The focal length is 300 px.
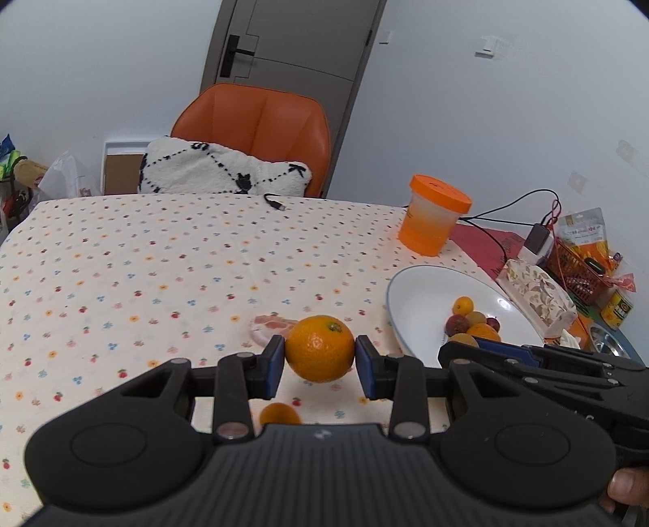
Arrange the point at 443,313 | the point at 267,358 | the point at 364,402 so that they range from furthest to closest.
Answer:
the point at 443,313, the point at 364,402, the point at 267,358

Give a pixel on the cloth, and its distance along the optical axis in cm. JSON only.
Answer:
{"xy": [142, 264], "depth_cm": 27.1}

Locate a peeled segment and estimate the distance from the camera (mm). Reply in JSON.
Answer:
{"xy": [270, 326], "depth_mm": 231}

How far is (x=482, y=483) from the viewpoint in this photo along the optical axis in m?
0.039

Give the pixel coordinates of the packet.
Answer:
[584,233]

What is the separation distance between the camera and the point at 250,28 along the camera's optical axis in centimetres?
113.4

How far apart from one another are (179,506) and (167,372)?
6.0cm

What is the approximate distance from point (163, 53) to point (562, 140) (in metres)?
1.711

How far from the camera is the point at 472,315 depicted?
0.993 ft

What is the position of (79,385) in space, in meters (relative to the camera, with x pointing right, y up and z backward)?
(-0.171, -0.081, -0.149)

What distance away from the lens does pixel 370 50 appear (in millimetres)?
1421

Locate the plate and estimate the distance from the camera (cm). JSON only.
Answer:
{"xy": [422, 291], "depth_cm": 32.6}

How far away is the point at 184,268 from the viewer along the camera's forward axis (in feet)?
0.936

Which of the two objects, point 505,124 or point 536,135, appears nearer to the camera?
point 536,135

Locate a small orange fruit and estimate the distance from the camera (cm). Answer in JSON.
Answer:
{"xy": [279, 414], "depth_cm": 17.2}

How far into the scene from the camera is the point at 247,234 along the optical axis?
36.9 centimetres

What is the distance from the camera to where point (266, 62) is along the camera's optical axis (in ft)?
4.237

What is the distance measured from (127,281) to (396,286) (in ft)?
0.873

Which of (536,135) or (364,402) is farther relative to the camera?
(536,135)

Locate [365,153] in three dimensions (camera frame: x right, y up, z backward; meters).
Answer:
(0.241, 0.648, -1.567)

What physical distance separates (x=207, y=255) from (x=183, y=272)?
41 mm

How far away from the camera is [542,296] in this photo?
362 millimetres
